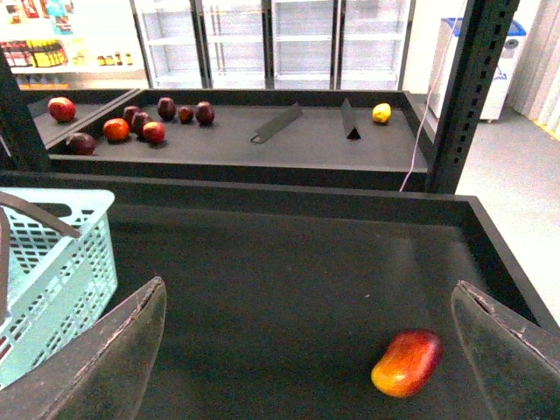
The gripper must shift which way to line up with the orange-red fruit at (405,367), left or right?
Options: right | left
right
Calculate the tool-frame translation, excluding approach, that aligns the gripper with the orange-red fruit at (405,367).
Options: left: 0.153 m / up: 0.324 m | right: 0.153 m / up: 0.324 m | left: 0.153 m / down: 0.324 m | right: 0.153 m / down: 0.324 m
right: 0.153 m / down: 0.324 m
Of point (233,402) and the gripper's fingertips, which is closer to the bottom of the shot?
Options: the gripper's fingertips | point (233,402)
point (233,402)
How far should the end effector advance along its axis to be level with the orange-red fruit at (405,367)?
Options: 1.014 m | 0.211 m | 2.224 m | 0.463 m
0.211 m
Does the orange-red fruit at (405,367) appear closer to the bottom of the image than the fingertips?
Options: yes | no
yes
